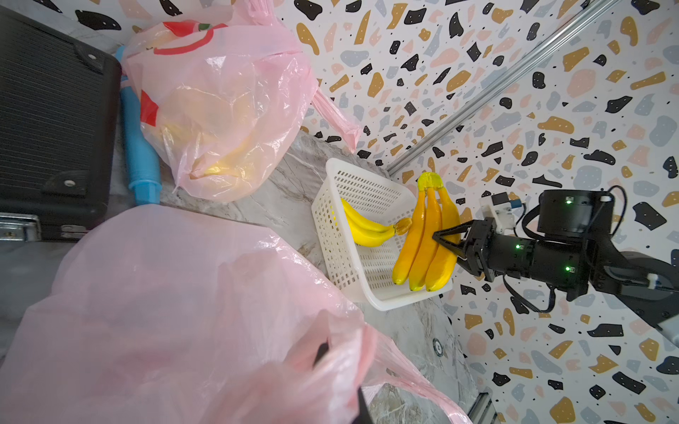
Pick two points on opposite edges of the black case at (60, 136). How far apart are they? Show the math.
Actual size ≈ 20.4 cm
Opposite edges: (60, 33), (60, 239)
Size in pixels = 239 − 33 = 206 px
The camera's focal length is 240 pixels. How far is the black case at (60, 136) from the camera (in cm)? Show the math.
Distance = focal length × actual size / size in pixels = 240 × 20.4 / 206 = 23.8 cm
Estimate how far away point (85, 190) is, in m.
0.201
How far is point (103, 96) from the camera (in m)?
0.247
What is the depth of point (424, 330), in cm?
59.3
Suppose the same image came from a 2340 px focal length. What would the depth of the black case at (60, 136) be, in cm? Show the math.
Distance = focal length × actual size / size in pixels = 2340 × 20.4 / 206 = 231.7 cm
